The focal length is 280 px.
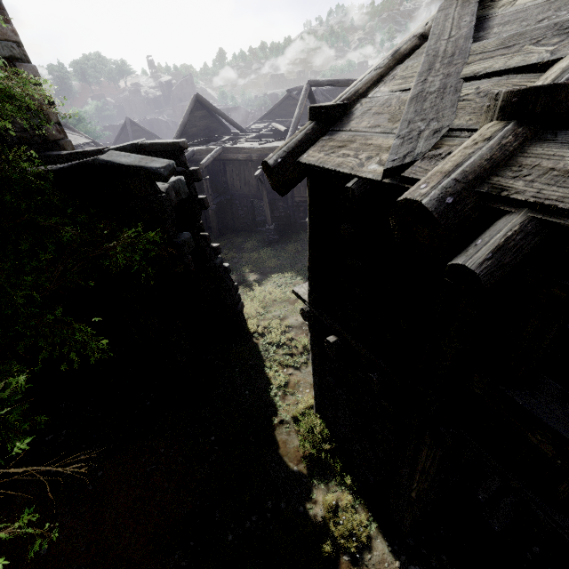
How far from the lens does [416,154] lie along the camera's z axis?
7.54ft

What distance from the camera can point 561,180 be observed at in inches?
59.7

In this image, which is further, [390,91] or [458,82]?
[390,91]

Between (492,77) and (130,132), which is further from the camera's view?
(130,132)

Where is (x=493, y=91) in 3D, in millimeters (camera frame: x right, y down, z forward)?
(1413, -1305, 1920)

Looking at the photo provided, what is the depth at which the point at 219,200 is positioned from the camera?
1964 cm

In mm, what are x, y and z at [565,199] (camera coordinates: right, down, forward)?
(1421, -429, 1437)

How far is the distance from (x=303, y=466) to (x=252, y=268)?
11195 mm

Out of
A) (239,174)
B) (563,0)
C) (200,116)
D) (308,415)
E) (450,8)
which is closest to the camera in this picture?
(563,0)

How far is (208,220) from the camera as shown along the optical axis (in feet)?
73.2

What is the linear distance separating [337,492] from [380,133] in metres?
6.90

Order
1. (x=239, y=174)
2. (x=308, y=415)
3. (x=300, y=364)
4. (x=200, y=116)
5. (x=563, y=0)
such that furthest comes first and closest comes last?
(x=200, y=116) > (x=239, y=174) > (x=300, y=364) > (x=308, y=415) > (x=563, y=0)

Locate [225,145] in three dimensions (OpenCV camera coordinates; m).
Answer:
(-4.02, -9.46, 19.34)

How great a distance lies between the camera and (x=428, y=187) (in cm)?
185

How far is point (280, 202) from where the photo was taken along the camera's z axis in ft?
63.3

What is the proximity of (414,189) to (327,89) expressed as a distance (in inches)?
2080

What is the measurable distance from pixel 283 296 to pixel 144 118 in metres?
64.6

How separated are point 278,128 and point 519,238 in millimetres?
25869

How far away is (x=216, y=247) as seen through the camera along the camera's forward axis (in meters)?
9.85

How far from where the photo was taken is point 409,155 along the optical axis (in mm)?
2324

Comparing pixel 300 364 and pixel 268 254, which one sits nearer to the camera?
pixel 300 364

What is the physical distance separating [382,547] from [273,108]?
118 ft

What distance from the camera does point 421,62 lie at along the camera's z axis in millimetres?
3014
